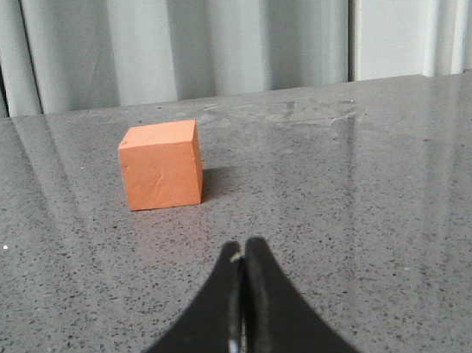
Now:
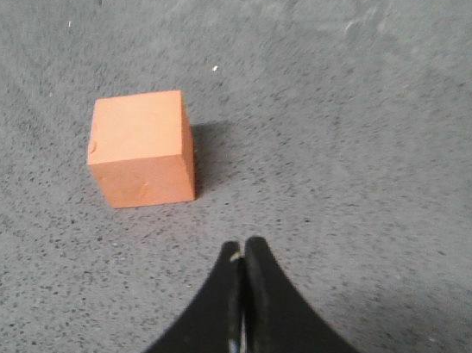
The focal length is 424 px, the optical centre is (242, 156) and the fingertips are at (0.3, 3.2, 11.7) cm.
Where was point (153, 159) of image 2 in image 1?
[169, 145]
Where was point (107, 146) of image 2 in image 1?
[134, 141]
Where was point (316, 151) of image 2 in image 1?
[306, 175]
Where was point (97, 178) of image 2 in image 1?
[122, 171]
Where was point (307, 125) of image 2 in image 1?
[299, 164]
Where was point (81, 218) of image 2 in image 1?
[101, 218]
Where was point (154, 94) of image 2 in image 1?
[175, 122]
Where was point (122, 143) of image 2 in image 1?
[147, 140]
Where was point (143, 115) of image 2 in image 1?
[165, 129]
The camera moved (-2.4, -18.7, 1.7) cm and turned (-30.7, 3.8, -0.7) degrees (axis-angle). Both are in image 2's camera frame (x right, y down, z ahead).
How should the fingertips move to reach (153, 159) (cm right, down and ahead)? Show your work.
Match in image 1: (169, 145)
Lens distortion: small
Without the rotation = (169, 145) rotated by (30.7, -3.8, 0.7) degrees = (124, -115)
Parallax in y = -115 - 159 = -274 px
Pixels from centre = -115 - 156 = -271 px
Depth = (focal length * move down - pixels from centre * move ahead) / parallax = (424 * (-18.7) - (-271) * 1.7) / (-274) = (-7928.8 - (-460.7)) / (-274) = -7468.1 / (-274) = 27.3 cm
Right of the camera = (x - centre x) * depth / focal length = (153 - 242) * 27.3 / 424 = -5.7 cm
Down from the camera = (y - centre y) * depth / focal length = (159 - 156) * 27.3 / 424 = 0.2 cm
From the fingertips = (right, down, depth) - fingertips = (-5.7, 0.2, 27.3) - (0.3, 3.2, 11.7) = (-6.0, -3.0, 15.6) cm
Between the fingers? no
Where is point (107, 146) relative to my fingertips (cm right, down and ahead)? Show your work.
Match in image 1: (134, 141)
Lens distortion: small
Without the rotation = (134, 141) rotated by (30.7, -3.8, 0.7) degrees = (81, -122)
Parallax in y = -122 - 146 = -268 px
Pixels from centre = -122 - 156 = -278 px
Depth = (focal length * move down - pixels from centre * move ahead) / parallax = (424 * (-18.7) - (-278) * 1.7) / (-268) = (-7928.8 - (-472.6)) / (-268) = -7456.2 / (-268) = 27.8 cm
Right of the camera = (x - centre x) * depth / focal length = (107 - 242) * 27.8 / 424 = -8.9 cm
Down from the camera = (y - centre y) * depth / focal length = (146 - 156) * 27.8 / 424 = -0.7 cm
From the fingertips = (right, down, depth) - fingertips = (-8.9, -0.7, 27.8) - (0.3, 3.2, 11.7) = (-9.2, -3.9, 16.1) cm
Between the fingers? no
